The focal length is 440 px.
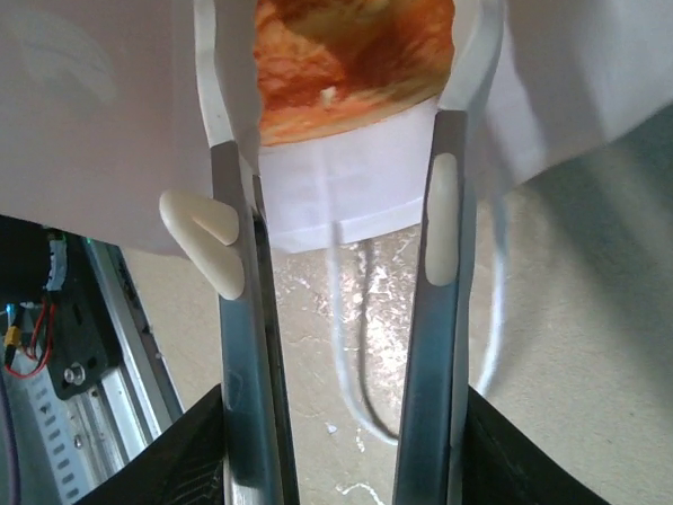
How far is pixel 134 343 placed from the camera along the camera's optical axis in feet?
0.937

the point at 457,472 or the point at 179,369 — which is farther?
the point at 179,369

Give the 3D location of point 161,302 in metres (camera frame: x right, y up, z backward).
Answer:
(-0.107, -0.031, -0.268)

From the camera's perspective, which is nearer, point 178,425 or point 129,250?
point 178,425

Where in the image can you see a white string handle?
(341, 357)

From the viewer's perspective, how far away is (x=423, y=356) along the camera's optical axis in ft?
0.256

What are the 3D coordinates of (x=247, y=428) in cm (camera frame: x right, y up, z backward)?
(-1.6, -3.2, -7.9)

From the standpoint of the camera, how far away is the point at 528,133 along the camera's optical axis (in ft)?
0.554

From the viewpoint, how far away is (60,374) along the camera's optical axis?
306 millimetres

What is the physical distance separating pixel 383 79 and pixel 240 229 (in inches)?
4.01

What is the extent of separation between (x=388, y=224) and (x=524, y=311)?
6.6cm

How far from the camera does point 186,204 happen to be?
0.284 feet

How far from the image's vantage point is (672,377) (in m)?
0.148

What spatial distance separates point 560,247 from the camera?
0.164 meters

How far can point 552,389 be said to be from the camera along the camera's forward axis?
0.165 m

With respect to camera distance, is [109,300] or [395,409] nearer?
[395,409]

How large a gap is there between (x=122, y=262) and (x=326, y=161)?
168mm

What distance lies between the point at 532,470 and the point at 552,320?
117 mm
